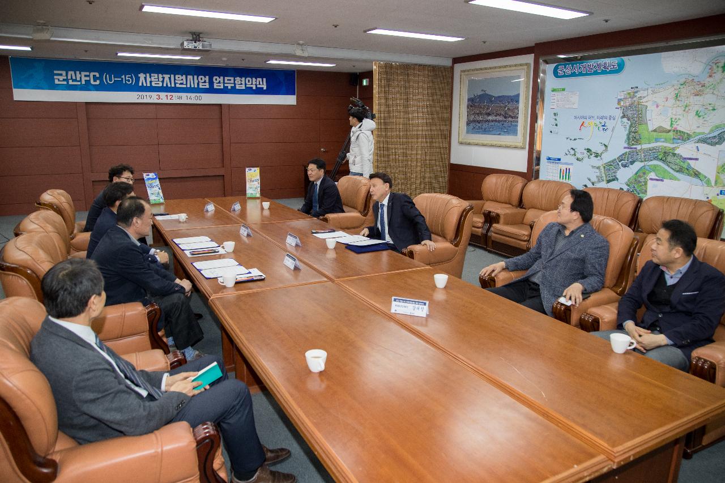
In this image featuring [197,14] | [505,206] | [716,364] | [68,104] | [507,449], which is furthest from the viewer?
[68,104]

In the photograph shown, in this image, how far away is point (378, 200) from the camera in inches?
176

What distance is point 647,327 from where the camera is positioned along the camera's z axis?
287cm

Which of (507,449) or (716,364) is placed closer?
(507,449)

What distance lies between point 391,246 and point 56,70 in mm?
7898

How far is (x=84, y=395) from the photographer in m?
1.63

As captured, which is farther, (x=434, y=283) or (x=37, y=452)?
(x=434, y=283)

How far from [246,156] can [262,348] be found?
8.92 metres

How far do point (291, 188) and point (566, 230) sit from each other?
8183mm

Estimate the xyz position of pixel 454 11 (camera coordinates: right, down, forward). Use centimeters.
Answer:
(90, -225, 490)

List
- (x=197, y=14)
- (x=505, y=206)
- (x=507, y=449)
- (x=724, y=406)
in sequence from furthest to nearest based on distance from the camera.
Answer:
1. (x=505, y=206)
2. (x=197, y=14)
3. (x=724, y=406)
4. (x=507, y=449)

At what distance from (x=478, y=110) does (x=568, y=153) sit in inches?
75.5

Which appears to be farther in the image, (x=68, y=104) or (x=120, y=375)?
(x=68, y=104)

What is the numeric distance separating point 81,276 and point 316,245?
7.42 feet

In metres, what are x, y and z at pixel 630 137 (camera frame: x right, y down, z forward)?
(3.12, -1.21, 5.83)

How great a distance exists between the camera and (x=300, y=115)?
1079cm

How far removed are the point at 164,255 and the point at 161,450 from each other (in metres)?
2.60

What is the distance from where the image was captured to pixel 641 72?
564 centimetres

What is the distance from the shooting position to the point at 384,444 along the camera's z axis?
1.46 meters

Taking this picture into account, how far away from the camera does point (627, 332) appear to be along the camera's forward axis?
270 cm

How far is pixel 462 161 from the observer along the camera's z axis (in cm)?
856

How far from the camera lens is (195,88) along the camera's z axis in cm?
980

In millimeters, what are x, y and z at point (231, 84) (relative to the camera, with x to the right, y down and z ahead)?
(-2617, -3145, 10039)
